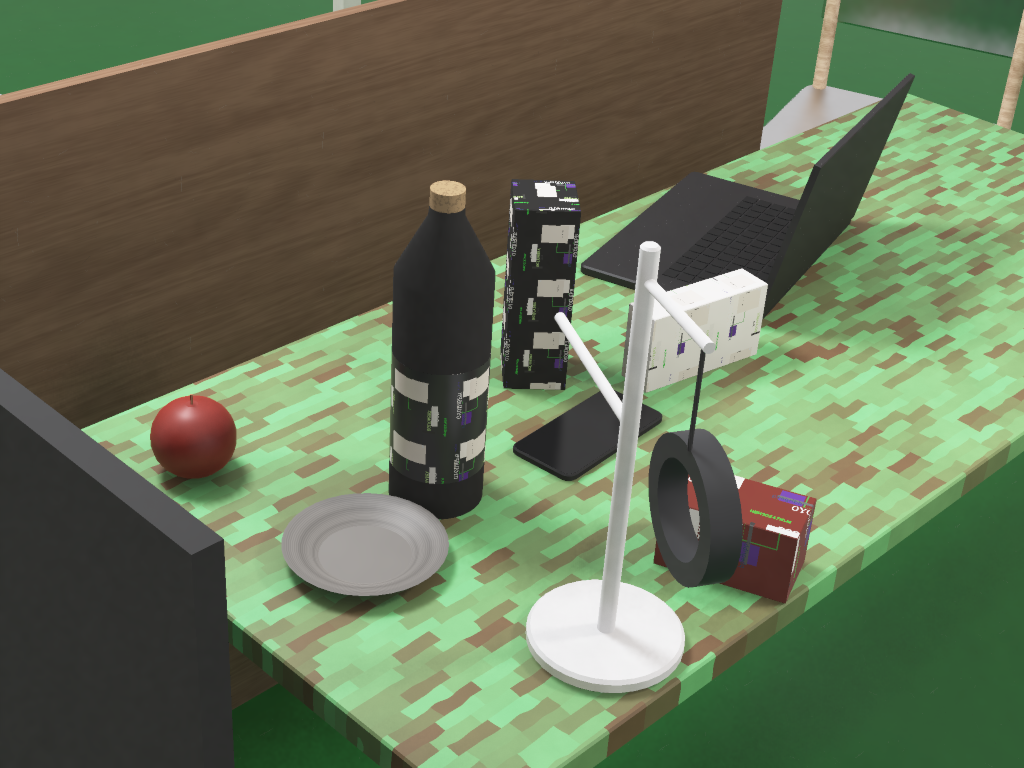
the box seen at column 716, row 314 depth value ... 1.67 m
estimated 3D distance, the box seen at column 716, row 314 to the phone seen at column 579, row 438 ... 0.22 m
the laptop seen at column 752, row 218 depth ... 2.00 m
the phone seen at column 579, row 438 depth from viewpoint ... 1.56 m
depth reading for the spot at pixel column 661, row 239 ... 1.94 m
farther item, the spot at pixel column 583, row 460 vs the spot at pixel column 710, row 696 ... the spot at pixel column 710, row 696
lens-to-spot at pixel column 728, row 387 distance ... 1.68 m
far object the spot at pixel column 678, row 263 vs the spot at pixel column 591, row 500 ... the spot at pixel column 678, row 263
